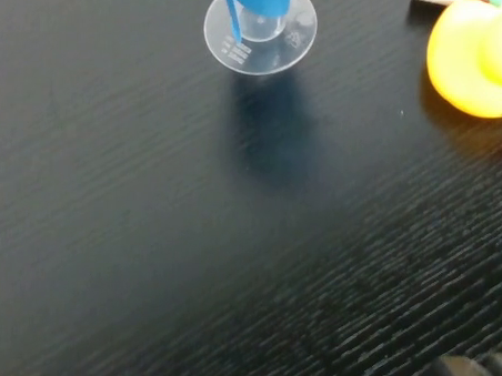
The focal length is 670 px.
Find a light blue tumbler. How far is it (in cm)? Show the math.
Position in the image: (261, 21)
Opposite edges: (206, 18), (315, 18)
Apparent size = 315 − 206 = 109 px
Physical size ≈ 5.2 cm
Depth = focal length × physical size ÷ apparent size = 670 × 5.2 ÷ 109 = 32.0 cm
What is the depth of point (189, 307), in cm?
26.9
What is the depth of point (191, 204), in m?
0.287
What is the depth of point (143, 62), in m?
0.319
